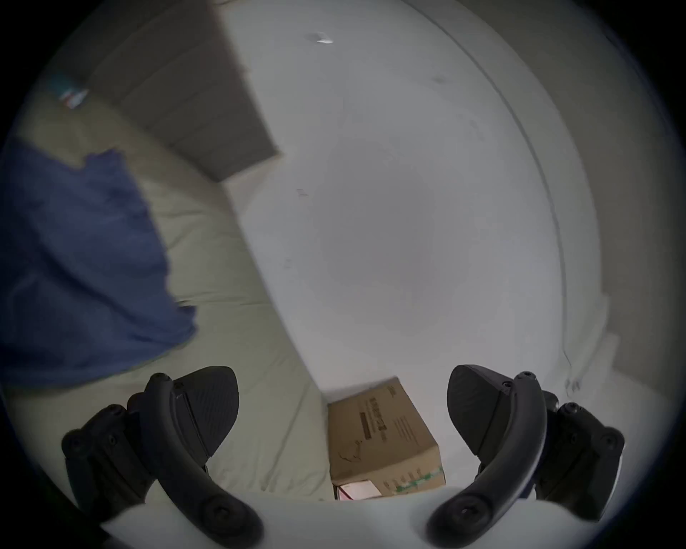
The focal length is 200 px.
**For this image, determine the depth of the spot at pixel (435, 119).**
42.0 in

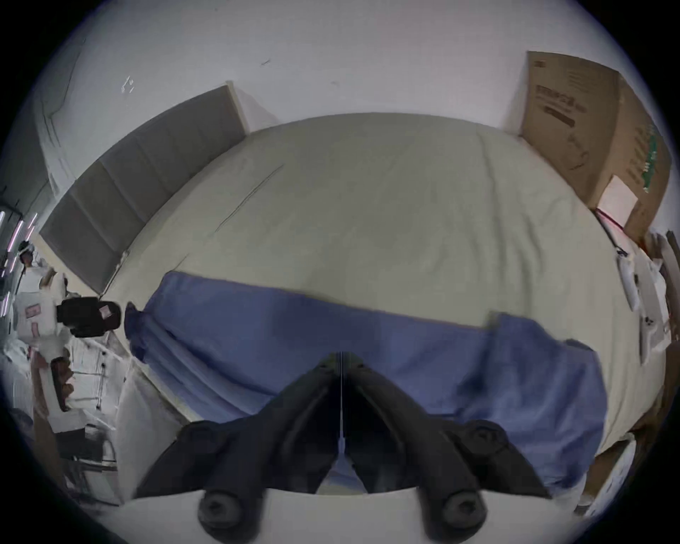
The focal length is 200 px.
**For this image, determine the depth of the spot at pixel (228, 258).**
11.3 in

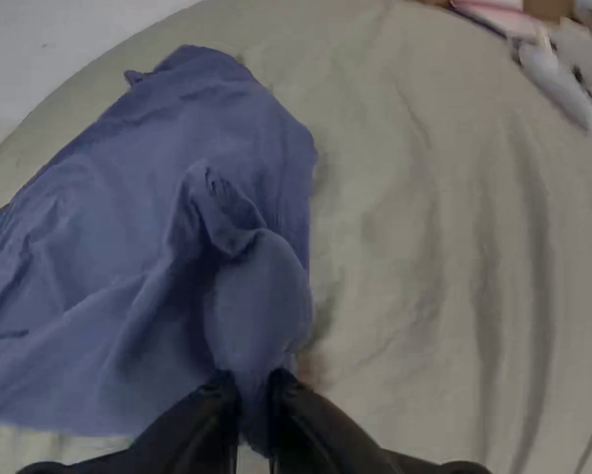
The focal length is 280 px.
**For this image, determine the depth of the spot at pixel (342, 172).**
7.8 in

